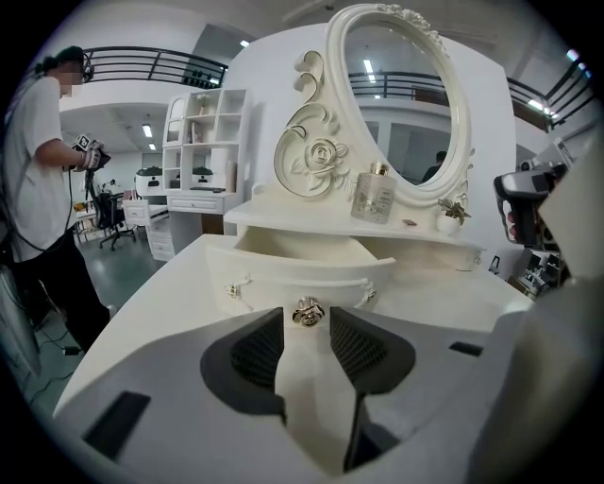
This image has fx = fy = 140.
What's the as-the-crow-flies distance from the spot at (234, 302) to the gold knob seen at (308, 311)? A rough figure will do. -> Somewhere around 7 cm.
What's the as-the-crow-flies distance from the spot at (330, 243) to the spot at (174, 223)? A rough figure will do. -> Somewhere around 158 cm.
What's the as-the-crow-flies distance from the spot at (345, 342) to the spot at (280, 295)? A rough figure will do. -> Somewhere around 6 cm.
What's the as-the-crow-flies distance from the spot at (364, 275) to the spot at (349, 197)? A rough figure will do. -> Somewhere around 21 cm.
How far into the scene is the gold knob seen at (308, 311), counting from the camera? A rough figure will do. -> It's 12 cm away.
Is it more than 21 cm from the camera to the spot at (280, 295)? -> Nope.
